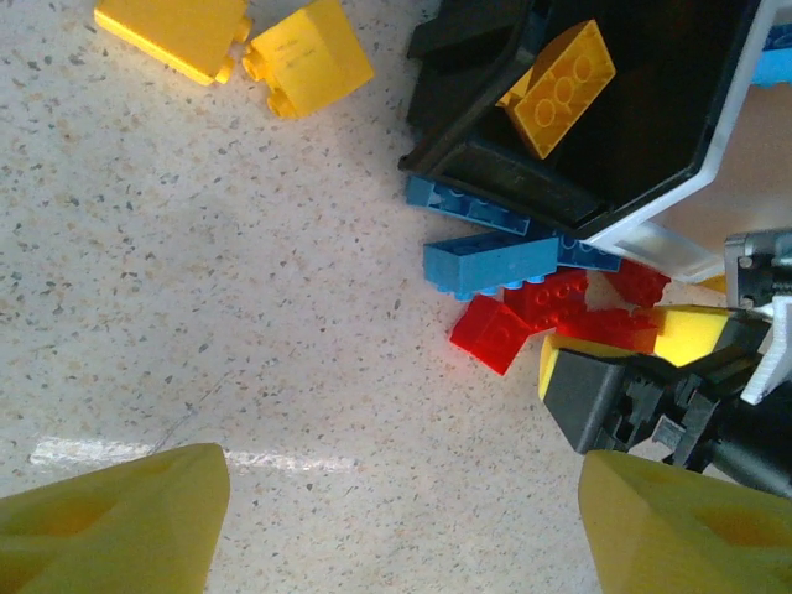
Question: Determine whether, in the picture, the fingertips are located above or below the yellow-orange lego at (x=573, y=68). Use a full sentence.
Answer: In the picture, the fingertips are below the yellow-orange lego at (x=573, y=68).

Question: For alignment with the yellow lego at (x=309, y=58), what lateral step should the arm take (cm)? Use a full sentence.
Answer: The side-to-side move that centers the gripper on the yellow lego at (x=309, y=58) is 3.4 cm to the left.

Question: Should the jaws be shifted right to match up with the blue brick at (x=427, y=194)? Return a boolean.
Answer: true

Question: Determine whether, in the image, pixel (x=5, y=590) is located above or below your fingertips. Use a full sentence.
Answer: In the image, pixel (x=5, y=590) is below the fingertips.

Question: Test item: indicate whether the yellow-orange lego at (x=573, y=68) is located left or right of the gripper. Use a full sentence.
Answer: To reach the yellow-orange lego at (x=573, y=68), the hand has to go right.

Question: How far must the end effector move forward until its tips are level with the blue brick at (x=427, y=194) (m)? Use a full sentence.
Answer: The remaining forward travel before the fingers are even with the blue brick at (x=427, y=194) is 0.146 m.

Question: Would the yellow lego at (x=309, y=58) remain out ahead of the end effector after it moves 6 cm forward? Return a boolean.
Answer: true

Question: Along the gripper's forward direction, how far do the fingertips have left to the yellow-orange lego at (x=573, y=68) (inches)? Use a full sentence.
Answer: In the pointing direction, the distance still to close between the jaws and the yellow-orange lego at (x=573, y=68) is 7.6 in.

